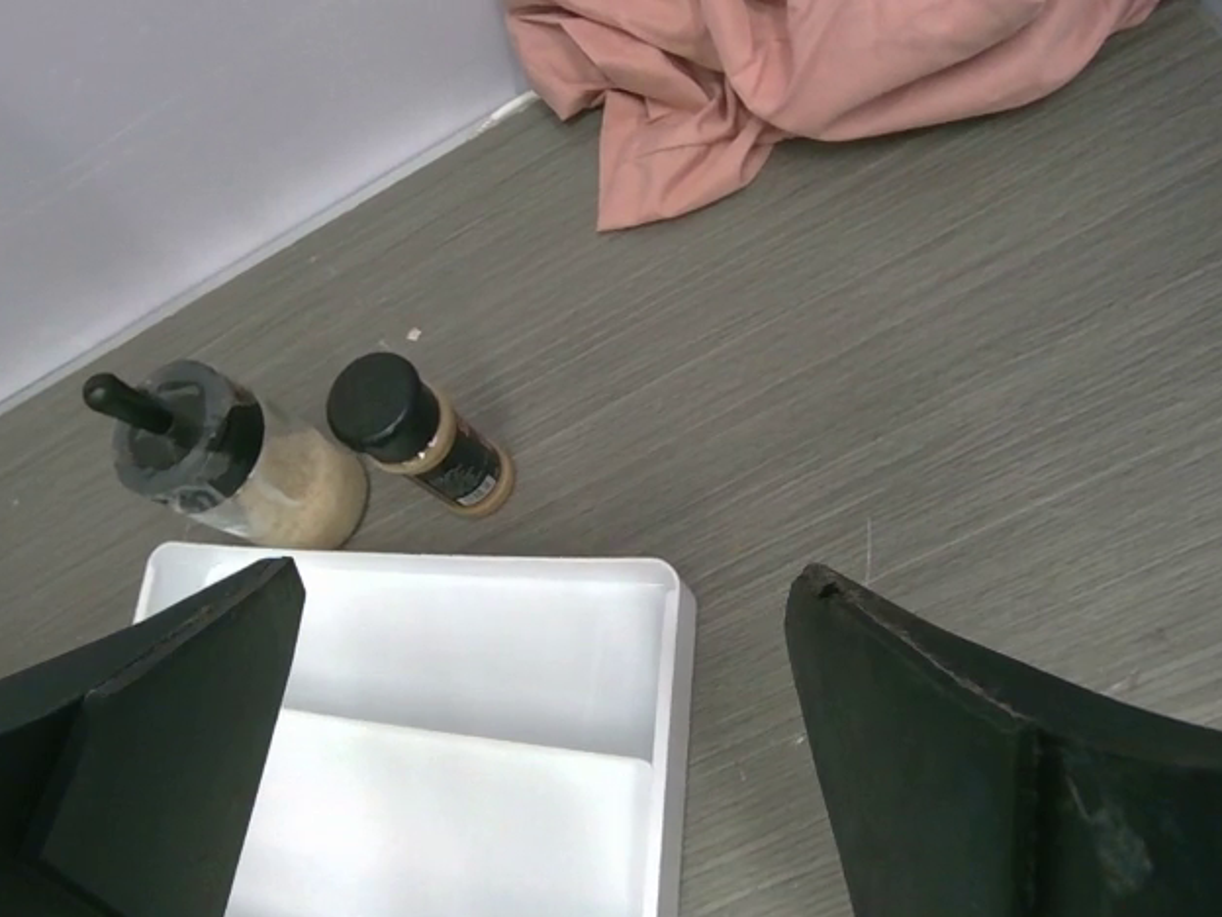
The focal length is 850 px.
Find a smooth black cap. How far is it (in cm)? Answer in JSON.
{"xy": [380, 402], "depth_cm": 32.5}
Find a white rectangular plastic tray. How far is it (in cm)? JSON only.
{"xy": [467, 818], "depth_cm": 36.5}
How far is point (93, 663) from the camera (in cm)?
9.6
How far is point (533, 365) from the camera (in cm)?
43.1
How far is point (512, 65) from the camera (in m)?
0.490
